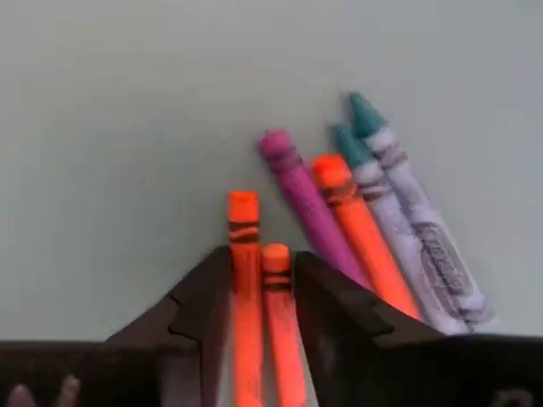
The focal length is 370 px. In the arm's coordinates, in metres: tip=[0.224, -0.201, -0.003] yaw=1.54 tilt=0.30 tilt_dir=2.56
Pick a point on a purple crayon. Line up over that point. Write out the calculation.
Purple crayon: at (300, 192)
Going straight down, the gripper lands at: (259, 266)
Gap right in the picture ~ 0.009 m
Gap up in the picture ~ 0.022 m
Picture right, in the arm's axes = (cos(yaw), sin(yaw)) = (cos(1.54), sin(1.54)) = (0.031, 1.000)
Picture up, in the arm's axes = (-sin(yaw), cos(yaw)) = (-1.000, 0.031)
Move = gap right * picture right + gap up * picture up = 0.009 * (0.031, 1.000) + 0.022 * (-1.000, 0.031) = (-0.022, 0.010) m
New position = tip + move = (0.224, -0.201) + (-0.022, 0.010) = (0.202, -0.191) m
Distance to move = sqrt((-0.022)**2 + 0.010**2) = 0.024 m
Lined up to begin with (within 0.02 m)? 0.024 >= 0.02, so no
